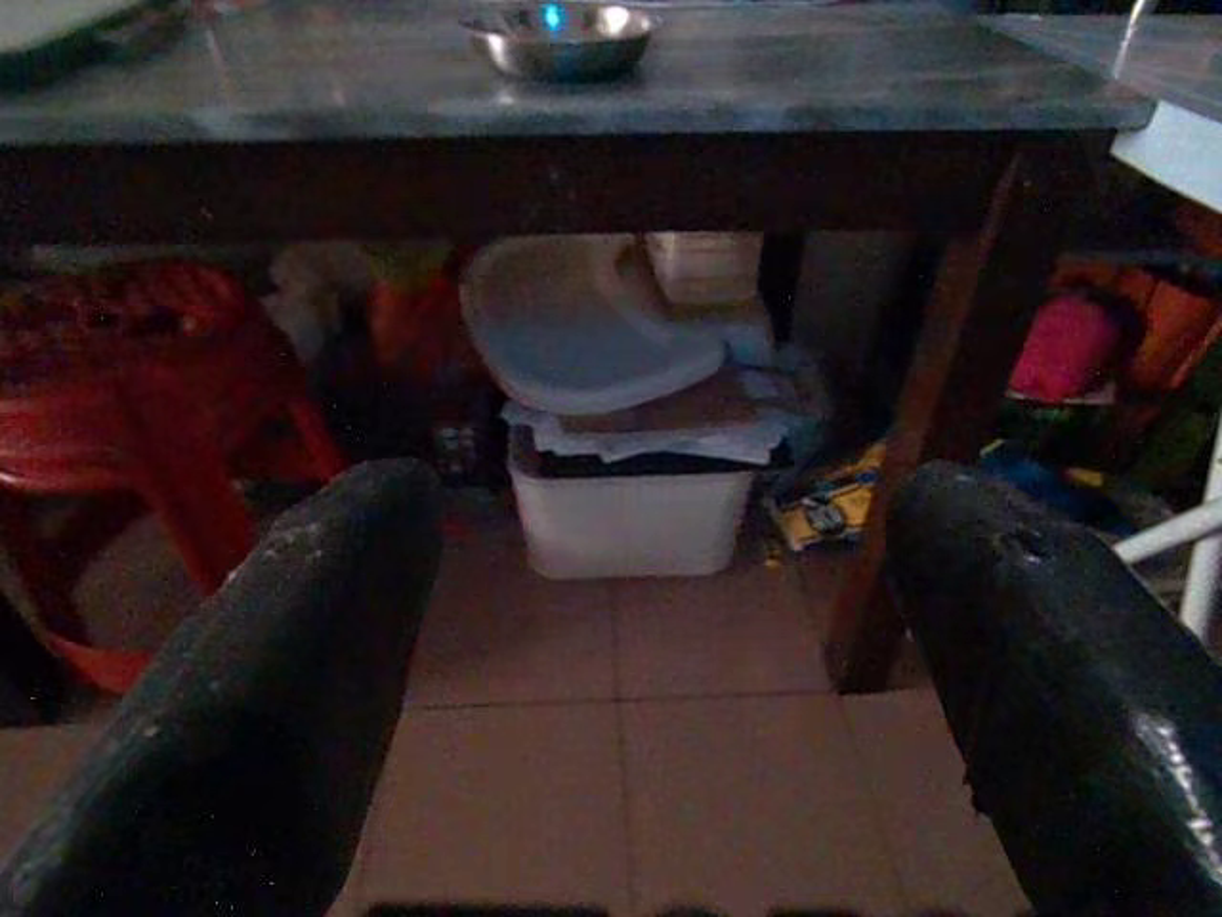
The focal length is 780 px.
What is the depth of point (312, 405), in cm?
88.0
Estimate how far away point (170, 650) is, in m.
0.063
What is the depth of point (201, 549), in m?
0.749
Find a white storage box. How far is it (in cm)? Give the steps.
Pixel: (655, 524)
Endpoints: (516, 500), (734, 540)
Apparent size = sqrt((734 - 516)^2 + (540 - 500)^2) = 222 px
Real size: about 29.1 cm
Depth = focal length * real size / apparent size = 780 * 29.1 / 222 = 102.2 cm
